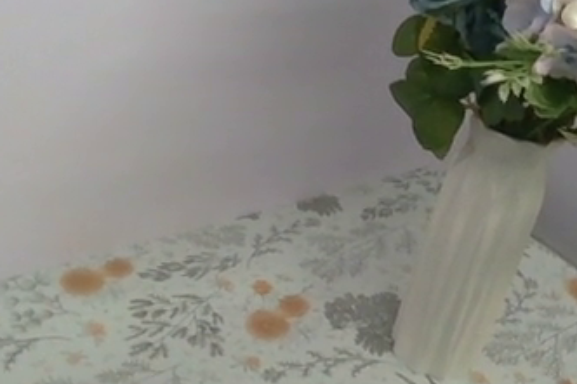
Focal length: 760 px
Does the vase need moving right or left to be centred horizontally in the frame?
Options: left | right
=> left
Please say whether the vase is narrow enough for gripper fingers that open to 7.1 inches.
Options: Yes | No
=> Yes
